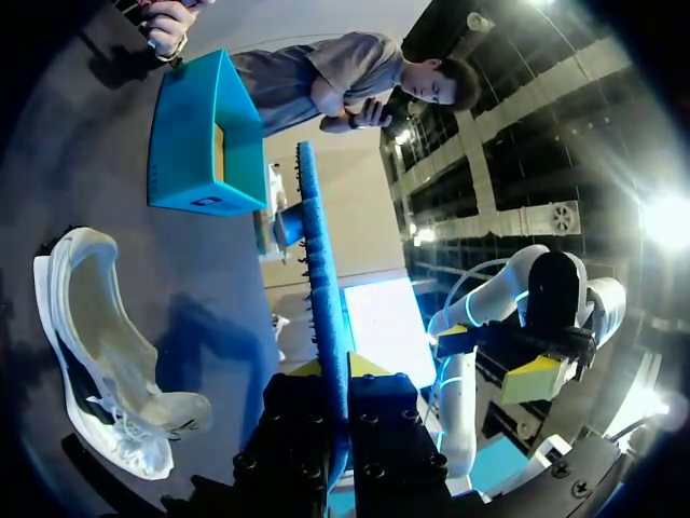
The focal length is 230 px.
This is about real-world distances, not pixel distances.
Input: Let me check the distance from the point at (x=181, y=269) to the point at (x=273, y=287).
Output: 1.98m
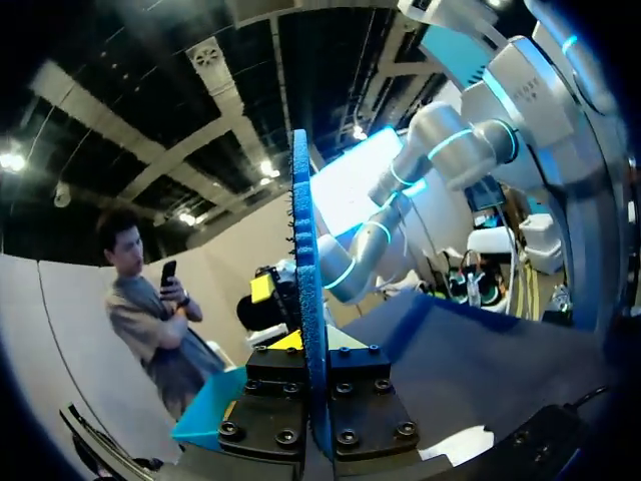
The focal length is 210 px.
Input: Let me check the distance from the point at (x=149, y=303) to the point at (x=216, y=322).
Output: 1.88m
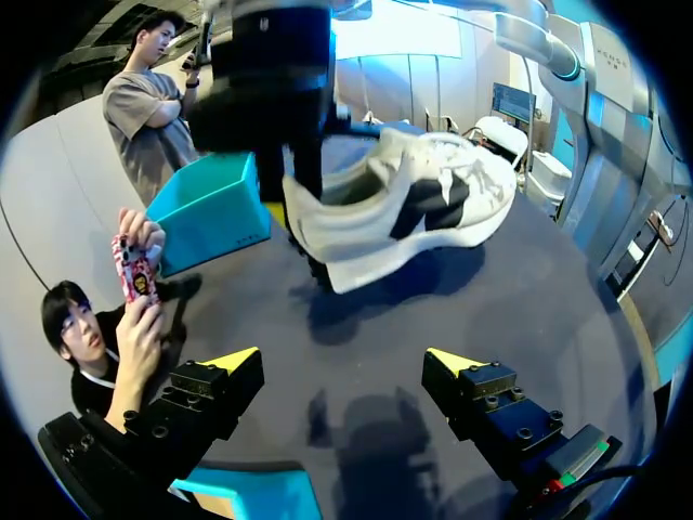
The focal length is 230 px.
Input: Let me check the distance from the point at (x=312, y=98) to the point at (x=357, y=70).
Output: 2.28m
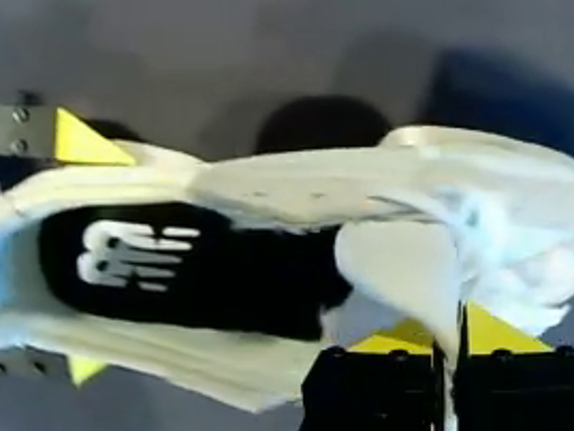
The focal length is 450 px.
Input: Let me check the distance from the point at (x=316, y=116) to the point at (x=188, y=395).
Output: 0.17m
